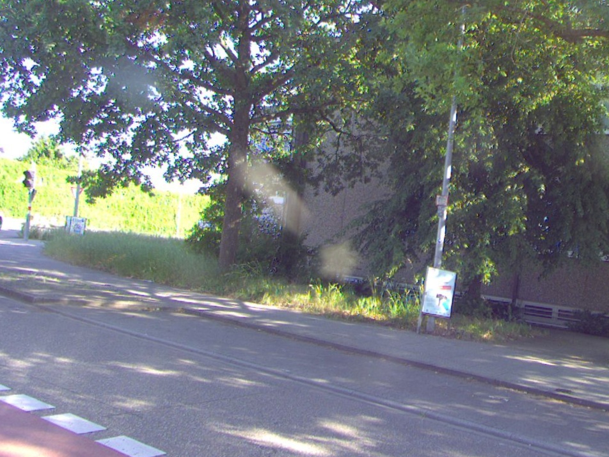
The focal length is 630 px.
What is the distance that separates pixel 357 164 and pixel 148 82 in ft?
29.7

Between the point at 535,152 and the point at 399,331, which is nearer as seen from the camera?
the point at 399,331

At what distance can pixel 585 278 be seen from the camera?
1834cm

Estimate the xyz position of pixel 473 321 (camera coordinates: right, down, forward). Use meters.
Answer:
(3.88, 2.05, 13.97)

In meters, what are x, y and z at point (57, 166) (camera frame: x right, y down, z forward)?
(-26.33, -6.30, 75.22)

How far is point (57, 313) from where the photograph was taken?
11.4 m

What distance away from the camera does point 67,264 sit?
1949 centimetres

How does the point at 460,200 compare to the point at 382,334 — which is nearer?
the point at 382,334

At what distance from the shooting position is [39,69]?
46.3 feet

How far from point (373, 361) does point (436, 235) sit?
5.08 m

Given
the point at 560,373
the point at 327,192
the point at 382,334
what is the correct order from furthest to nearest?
the point at 327,192
the point at 382,334
the point at 560,373

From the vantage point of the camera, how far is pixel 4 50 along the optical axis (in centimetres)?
1412

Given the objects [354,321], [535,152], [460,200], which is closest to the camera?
[354,321]

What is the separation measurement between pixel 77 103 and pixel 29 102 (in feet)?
5.83

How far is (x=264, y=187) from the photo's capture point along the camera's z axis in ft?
89.1

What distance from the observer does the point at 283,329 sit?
11.1m

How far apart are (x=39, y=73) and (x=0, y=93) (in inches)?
97.3

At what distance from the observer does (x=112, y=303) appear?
12282 millimetres

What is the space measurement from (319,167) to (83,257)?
9815 millimetres

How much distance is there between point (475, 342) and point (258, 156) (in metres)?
12.8

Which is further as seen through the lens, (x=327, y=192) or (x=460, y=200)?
(x=327, y=192)

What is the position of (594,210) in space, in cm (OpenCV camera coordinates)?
(681, -44, 1403)

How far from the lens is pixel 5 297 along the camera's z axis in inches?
499
